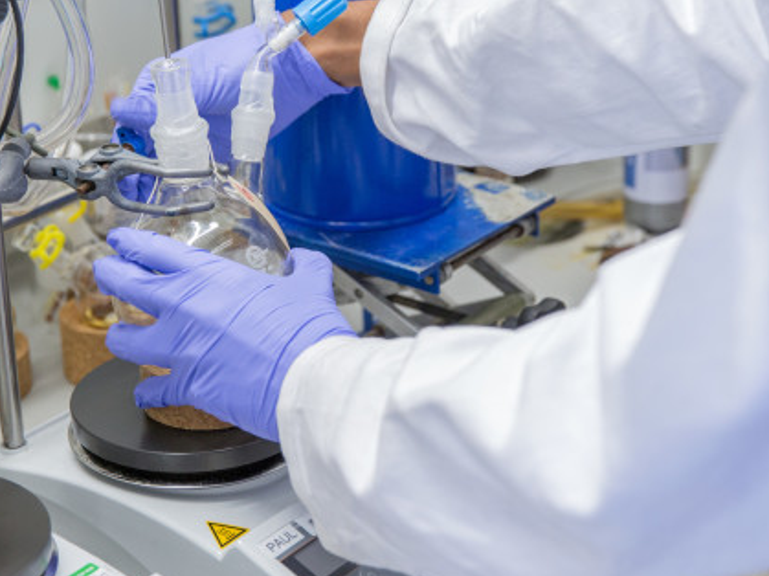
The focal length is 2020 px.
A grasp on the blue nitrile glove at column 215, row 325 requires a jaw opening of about 0.09 meters.
